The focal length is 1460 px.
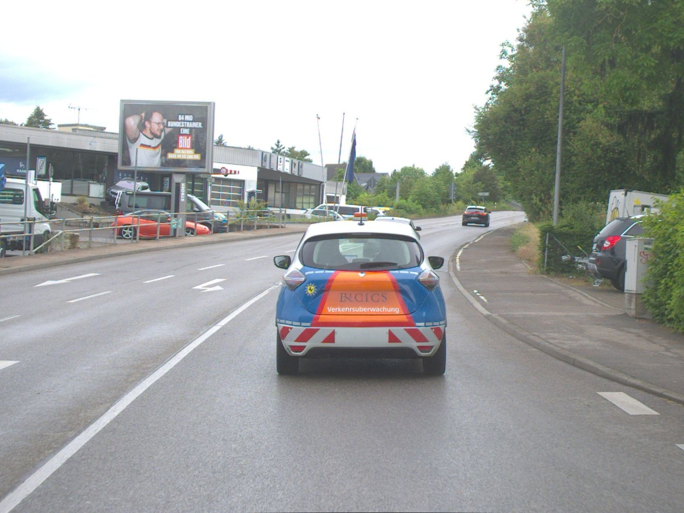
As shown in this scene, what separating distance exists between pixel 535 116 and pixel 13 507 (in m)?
59.6

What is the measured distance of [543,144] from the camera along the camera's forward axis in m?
63.9

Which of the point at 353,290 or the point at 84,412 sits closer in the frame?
the point at 84,412

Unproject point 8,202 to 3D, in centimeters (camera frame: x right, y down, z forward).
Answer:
(-944, -151, 4169)

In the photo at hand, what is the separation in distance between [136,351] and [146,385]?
10.9 feet

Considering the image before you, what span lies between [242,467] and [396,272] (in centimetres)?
480

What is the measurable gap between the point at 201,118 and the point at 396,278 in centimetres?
4522

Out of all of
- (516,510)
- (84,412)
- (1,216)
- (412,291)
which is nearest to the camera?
(516,510)

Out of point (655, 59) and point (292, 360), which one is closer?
point (292, 360)

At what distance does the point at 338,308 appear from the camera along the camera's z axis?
44.9 ft

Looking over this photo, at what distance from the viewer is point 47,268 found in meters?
33.3

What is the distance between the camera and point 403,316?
1372cm

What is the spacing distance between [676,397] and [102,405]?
16.3 feet

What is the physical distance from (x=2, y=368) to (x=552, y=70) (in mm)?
50160

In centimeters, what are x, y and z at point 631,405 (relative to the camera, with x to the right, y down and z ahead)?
(243, 124, 1224)

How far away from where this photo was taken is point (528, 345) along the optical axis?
59.6ft

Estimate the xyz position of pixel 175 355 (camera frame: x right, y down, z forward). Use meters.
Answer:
(-1.87, 1.11, 16.50)

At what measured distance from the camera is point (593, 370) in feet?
50.2

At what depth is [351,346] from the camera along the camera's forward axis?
1367 cm

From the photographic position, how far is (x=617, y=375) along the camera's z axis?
14390mm

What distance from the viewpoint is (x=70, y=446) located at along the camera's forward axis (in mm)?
9981

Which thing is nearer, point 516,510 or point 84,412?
point 516,510

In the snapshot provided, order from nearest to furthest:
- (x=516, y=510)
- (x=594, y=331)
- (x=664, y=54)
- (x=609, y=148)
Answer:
1. (x=516, y=510)
2. (x=594, y=331)
3. (x=664, y=54)
4. (x=609, y=148)
